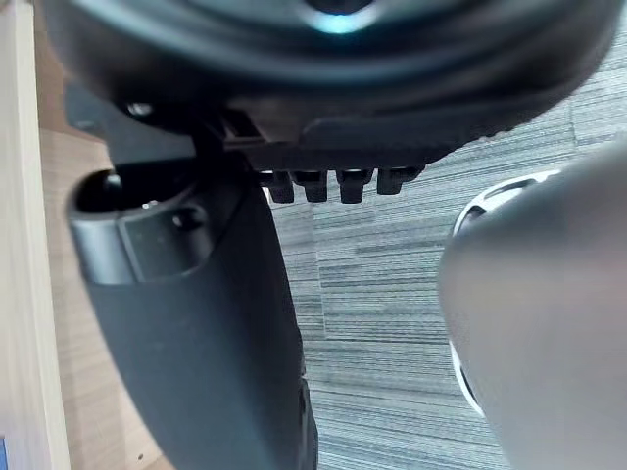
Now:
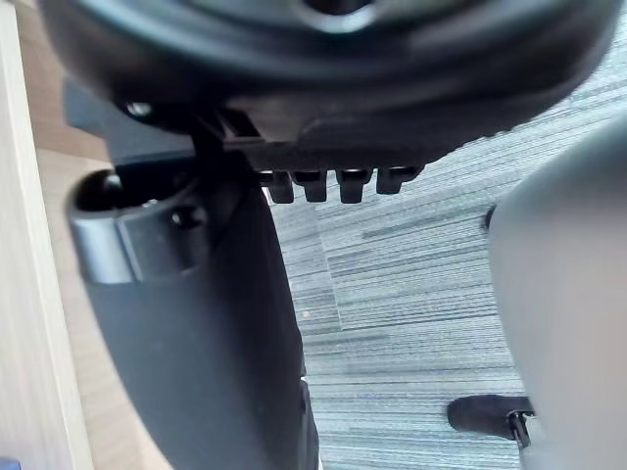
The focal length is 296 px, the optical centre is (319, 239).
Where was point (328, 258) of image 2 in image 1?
[320, 267]
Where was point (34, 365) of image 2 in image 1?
[22, 353]
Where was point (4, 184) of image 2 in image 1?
[8, 181]
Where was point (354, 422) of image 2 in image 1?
[326, 429]
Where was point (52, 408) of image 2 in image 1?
[34, 395]
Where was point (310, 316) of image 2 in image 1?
hidden
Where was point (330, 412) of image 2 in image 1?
hidden
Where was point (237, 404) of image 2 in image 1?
on the gripper
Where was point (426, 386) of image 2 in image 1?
[400, 404]
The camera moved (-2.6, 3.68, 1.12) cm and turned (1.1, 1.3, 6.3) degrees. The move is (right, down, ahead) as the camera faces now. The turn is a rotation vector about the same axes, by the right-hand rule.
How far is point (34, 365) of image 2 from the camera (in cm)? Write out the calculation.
Same point in image 1: (22, 353)
Lens distortion: small
Without the rotation = (22, 353) rotated by (-1.1, -1.3, -6.3) degrees = (21, 396)
Disparity in y = 396 - 365 = 31 px
Pixels from centre = 396 - 239 = 157 px
Depth = (focal length * move down - pixels from centre * move ahead) / disparity = (296 * 3.68 - 157 * 1.12) / 31 = (1089.28 - 175.84) / 31 = 913.44 / 31 = 29.5 cm
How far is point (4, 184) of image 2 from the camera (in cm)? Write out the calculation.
Same point in image 1: (8, 181)
Lens distortion: too large to triangulate
Depth ~ 29.3 cm
